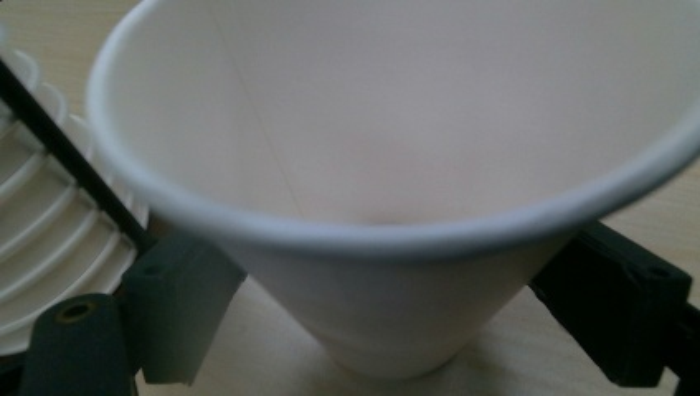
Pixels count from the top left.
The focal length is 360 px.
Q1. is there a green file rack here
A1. No

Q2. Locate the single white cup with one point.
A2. [397, 165]

